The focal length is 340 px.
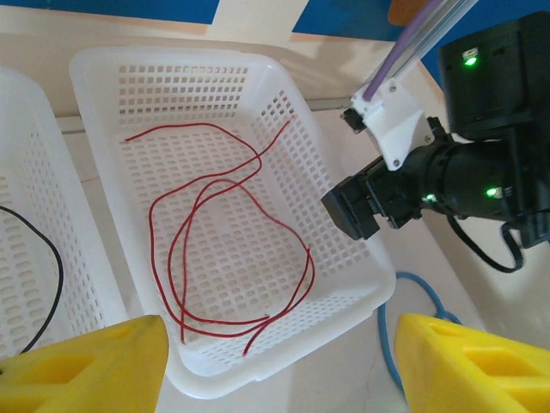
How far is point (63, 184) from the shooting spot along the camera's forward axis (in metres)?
0.271

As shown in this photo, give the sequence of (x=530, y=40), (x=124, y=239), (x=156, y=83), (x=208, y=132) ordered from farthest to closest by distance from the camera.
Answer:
(x=208, y=132) → (x=156, y=83) → (x=124, y=239) → (x=530, y=40)

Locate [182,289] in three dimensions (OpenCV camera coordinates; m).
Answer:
(-0.101, 0.091, 0.366)

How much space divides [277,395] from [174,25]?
42.7 cm

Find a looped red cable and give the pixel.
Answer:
[259, 160]

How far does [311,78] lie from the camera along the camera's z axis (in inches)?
23.55

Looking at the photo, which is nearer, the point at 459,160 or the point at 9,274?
the point at 459,160

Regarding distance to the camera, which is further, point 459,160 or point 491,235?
point 491,235

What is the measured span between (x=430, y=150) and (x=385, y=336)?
29.1cm

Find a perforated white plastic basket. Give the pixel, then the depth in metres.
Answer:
(344,301), 0.366 metres

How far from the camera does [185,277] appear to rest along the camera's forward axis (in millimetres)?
373

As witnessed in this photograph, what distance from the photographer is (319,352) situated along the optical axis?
41.1cm

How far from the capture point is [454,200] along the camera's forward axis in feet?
0.818

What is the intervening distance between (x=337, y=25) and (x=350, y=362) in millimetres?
473

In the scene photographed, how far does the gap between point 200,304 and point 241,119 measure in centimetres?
27.2

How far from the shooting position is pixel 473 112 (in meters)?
0.211

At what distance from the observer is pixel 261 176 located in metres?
0.483

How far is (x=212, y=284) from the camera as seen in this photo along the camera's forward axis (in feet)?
1.261

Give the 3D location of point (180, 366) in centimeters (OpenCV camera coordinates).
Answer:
(-7.0, 11.8, 24.7)
